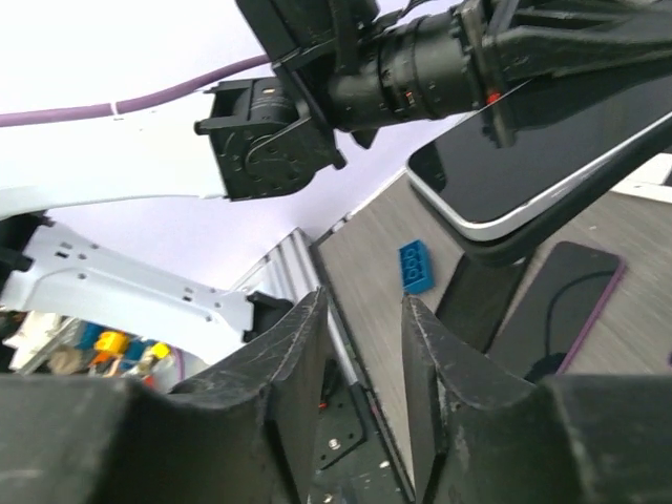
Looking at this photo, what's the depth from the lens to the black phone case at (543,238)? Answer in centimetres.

approximately 15.4 centimetres

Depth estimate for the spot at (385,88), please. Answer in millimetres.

approximately 262 millimetres

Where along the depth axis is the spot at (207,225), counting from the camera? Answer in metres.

approximately 0.743 metres

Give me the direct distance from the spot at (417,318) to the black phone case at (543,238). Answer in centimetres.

approximately 6.8 centimetres

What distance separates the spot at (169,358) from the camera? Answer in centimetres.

approximately 81.7 centimetres

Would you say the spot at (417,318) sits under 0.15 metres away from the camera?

yes

